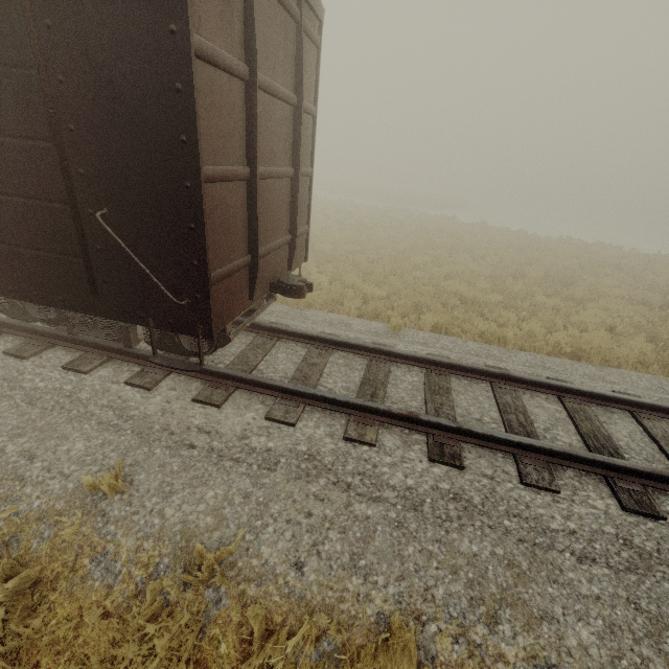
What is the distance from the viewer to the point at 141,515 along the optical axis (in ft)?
10.1

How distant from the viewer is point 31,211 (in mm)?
3266

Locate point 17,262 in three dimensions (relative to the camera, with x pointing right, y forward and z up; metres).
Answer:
(-3.40, 3.59, 0.77)

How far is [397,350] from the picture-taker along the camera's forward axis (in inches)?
217

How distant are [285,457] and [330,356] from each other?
7.10ft

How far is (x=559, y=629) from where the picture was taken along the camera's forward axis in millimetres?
2613

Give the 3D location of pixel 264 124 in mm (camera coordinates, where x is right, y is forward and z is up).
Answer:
(-787, 3789, 2374)

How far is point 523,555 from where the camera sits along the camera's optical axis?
3.09 metres

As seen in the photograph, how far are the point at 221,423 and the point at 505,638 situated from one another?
328cm

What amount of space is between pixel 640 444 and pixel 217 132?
6.17 m

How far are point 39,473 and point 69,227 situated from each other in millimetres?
2462

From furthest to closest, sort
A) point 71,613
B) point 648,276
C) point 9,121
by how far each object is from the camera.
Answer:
point 648,276, point 9,121, point 71,613

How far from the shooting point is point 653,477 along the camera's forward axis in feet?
12.2

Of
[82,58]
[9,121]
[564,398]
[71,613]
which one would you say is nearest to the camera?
[82,58]

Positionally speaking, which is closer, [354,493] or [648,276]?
[354,493]

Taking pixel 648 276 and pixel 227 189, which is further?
pixel 648 276

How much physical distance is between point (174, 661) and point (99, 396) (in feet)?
10.1

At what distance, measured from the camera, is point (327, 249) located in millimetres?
12930

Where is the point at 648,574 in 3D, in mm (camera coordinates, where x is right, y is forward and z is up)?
(2848, 3033, -2175)

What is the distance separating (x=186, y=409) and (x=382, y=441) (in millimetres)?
2427

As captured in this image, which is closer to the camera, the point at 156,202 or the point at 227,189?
the point at 156,202

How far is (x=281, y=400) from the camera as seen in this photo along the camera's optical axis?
4359 mm

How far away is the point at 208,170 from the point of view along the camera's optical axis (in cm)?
286
